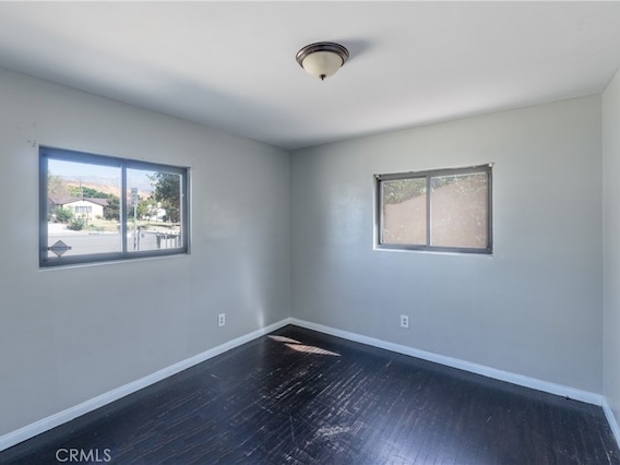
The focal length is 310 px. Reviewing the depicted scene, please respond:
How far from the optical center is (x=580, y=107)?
8.47 ft

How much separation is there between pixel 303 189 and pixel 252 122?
52.5 inches

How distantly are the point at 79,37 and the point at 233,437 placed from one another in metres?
2.62

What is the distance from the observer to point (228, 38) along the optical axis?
66.7 inches

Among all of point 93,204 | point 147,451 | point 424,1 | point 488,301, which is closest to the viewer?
point 424,1

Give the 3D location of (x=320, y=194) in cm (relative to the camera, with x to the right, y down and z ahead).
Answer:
(13, -50, 412)

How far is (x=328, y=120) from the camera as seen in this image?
10.2 feet

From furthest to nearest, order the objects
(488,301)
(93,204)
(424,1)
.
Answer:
(488,301) > (93,204) > (424,1)

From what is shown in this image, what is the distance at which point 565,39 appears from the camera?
1766mm

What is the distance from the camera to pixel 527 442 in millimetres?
2123

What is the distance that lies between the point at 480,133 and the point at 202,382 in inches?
137

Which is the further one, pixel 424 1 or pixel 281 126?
pixel 281 126

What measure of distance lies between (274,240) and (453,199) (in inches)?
88.1

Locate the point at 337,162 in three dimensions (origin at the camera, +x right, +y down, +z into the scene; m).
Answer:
(0.35, -0.89, 3.95)

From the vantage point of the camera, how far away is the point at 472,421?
2.32 metres

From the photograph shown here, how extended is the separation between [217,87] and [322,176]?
6.53 feet

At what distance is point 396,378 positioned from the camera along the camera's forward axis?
2947 millimetres

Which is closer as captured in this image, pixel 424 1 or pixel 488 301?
pixel 424 1

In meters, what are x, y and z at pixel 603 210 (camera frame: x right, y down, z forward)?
(2.28, -0.17, 2.51)

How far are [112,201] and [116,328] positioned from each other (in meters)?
1.06

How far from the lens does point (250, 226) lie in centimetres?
385

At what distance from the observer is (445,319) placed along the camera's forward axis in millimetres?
3219

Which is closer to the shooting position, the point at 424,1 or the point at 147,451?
the point at 424,1
